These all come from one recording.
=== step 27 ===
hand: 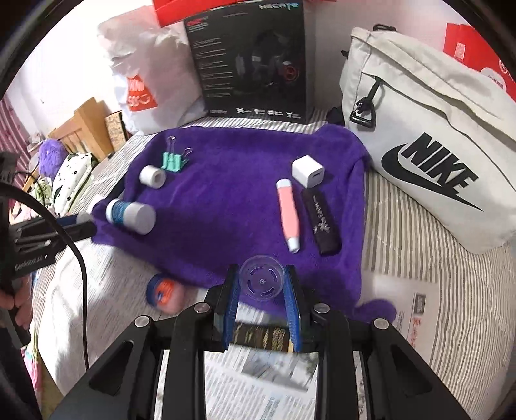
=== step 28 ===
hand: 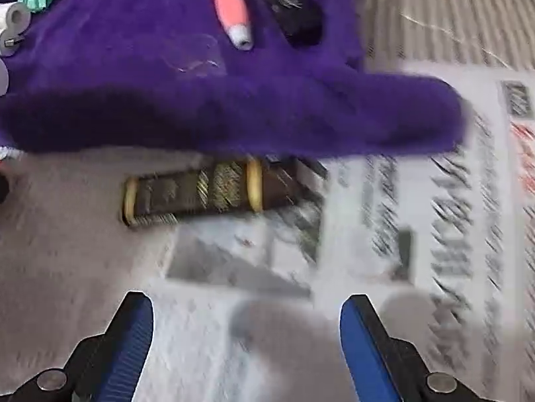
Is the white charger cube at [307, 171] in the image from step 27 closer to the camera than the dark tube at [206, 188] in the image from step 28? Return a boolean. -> false
